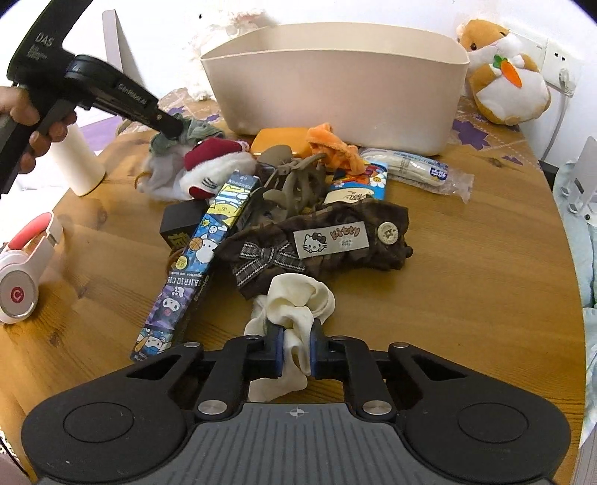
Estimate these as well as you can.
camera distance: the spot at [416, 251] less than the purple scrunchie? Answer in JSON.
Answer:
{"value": null}
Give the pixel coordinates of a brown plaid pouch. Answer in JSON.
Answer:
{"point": [328, 239]}
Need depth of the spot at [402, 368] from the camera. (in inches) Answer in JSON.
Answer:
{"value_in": 2.9}
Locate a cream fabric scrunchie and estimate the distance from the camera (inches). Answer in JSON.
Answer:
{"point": [299, 302], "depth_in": 4.6}
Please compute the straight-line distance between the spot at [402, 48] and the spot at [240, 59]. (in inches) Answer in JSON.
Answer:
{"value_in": 9.5}
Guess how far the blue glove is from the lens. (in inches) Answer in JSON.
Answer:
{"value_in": null}
